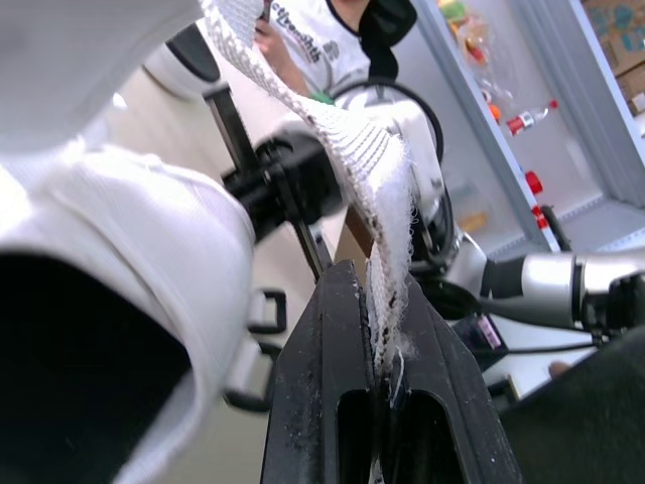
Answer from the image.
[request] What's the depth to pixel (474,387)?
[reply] Looks like 60 millimetres.
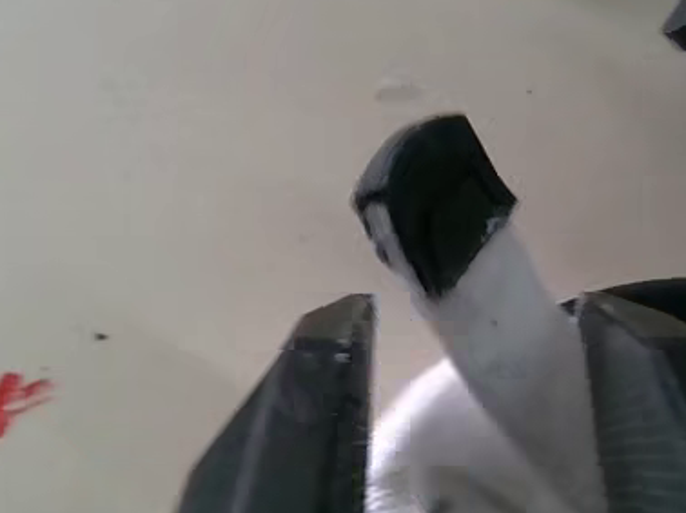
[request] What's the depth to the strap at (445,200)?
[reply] Looks like 87 millimetres.
